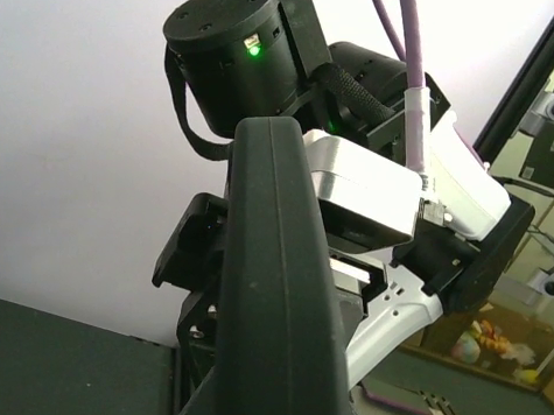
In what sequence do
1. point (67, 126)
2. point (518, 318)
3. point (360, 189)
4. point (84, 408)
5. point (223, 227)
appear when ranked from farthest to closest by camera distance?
point (518, 318), point (67, 126), point (84, 408), point (223, 227), point (360, 189)

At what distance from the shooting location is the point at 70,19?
1.864 ft

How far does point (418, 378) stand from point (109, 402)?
2.627 metres

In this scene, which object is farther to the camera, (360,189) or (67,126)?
(67,126)

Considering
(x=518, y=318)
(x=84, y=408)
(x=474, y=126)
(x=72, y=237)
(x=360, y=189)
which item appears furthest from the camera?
(x=518, y=318)

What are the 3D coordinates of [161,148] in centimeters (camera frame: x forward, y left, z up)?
(64.6, 16.3, 8.2)

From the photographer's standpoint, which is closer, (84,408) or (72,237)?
(84,408)

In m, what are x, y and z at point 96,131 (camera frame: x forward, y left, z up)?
(0.622, 0.246, 0.104)

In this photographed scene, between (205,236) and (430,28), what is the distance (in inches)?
22.36

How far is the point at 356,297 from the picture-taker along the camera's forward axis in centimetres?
20.0

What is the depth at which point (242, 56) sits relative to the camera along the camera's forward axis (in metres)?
0.213

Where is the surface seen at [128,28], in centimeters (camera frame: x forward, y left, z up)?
(58.4, 18.8, 22.6)

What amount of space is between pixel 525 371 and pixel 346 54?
387.6cm

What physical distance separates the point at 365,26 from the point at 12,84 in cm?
46.9

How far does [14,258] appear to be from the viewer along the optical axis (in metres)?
0.657

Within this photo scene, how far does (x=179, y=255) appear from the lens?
0.212 meters

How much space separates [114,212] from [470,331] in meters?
3.257

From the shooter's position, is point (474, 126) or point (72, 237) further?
point (474, 126)

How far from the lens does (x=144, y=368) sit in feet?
2.081

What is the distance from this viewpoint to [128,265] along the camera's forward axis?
2.274 feet

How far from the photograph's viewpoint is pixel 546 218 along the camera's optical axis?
9.999ft

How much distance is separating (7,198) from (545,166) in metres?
0.833

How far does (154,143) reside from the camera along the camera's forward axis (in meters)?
0.641
